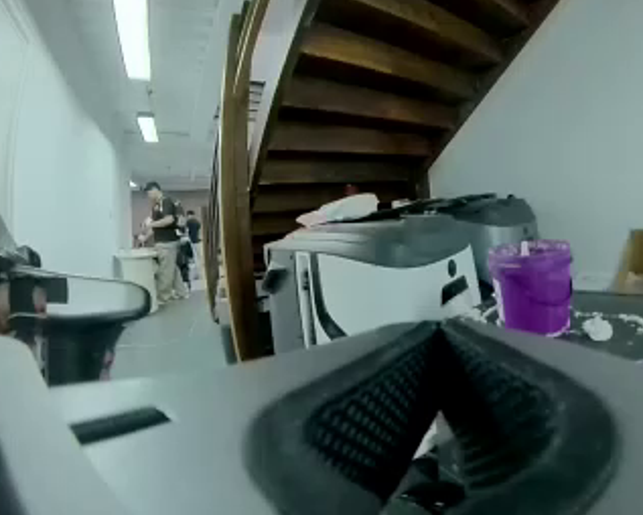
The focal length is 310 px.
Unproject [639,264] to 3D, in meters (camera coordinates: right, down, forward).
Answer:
(1.120, 0.115, 0.742)

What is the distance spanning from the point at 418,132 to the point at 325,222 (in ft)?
4.133

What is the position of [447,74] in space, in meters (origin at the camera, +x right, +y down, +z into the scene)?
(0.653, -1.018, 1.397)

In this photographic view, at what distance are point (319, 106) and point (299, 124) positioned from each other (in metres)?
0.220

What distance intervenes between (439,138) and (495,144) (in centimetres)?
46.4

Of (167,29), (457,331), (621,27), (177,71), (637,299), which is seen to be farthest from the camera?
(177,71)

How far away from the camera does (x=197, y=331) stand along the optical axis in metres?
3.457

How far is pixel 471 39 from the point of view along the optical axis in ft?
3.814

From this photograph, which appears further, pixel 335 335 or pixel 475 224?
pixel 475 224

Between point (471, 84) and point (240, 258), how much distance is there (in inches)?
67.44

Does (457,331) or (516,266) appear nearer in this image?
(457,331)

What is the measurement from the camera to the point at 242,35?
1.499m

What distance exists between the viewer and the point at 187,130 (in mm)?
4566

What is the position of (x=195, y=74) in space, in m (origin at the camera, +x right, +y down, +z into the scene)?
(-1.410, -1.738, 2.881)

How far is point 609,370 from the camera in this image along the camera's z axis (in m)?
0.056

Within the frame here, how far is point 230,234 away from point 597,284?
1826mm

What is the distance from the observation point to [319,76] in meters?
1.334

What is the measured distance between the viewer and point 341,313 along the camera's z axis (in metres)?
0.877

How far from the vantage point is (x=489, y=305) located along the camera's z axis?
677 millimetres

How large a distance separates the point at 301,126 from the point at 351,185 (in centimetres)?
50.1

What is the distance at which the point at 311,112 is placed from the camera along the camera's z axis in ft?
4.968

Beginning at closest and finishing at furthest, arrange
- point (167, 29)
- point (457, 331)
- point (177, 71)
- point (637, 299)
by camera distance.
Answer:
point (457, 331) → point (637, 299) → point (167, 29) → point (177, 71)

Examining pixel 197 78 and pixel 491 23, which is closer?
pixel 491 23
